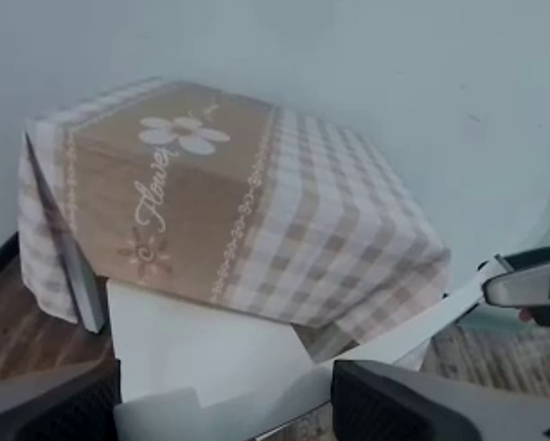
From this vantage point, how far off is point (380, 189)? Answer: 562 millimeters
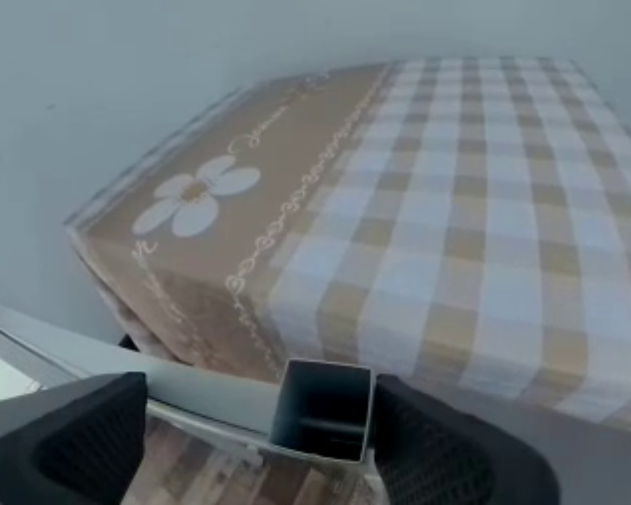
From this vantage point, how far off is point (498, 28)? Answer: 509 millimeters
